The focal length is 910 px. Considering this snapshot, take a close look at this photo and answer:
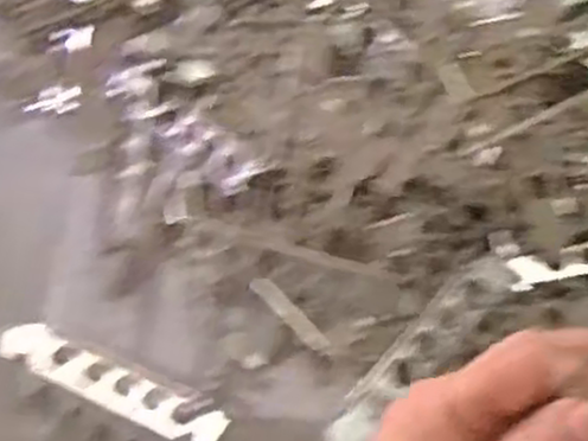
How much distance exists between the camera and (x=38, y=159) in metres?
0.48

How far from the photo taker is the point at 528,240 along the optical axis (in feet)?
1.34

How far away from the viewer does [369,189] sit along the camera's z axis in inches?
16.81

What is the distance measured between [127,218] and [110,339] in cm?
6.1

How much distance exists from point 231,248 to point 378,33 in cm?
13.6

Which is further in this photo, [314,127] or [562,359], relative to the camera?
[314,127]

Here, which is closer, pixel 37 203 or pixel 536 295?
pixel 536 295

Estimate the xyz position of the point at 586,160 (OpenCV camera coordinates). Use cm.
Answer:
(13.6, -2.8, 41.3)

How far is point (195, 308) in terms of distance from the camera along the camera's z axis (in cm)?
43.5

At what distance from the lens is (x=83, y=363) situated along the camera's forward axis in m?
0.43

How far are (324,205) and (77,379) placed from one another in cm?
13.7

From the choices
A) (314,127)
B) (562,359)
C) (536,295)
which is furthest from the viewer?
(314,127)

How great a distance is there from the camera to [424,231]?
41.7 cm

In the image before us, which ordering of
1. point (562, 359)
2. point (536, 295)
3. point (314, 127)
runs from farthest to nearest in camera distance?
point (314, 127), point (536, 295), point (562, 359)

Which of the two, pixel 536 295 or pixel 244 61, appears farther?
pixel 244 61

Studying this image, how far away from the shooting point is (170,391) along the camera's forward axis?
0.42 metres

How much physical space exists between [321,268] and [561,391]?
0.13 metres

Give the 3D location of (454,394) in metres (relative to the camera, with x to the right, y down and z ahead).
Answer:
(0.057, 0.061, 0.322)

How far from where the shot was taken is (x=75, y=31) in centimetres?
50.0

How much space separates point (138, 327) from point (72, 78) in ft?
0.48

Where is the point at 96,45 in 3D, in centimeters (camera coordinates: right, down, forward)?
(-10.7, -9.5, 49.5)

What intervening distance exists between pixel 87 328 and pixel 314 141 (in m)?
0.14

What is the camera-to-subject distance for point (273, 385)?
16.79 inches
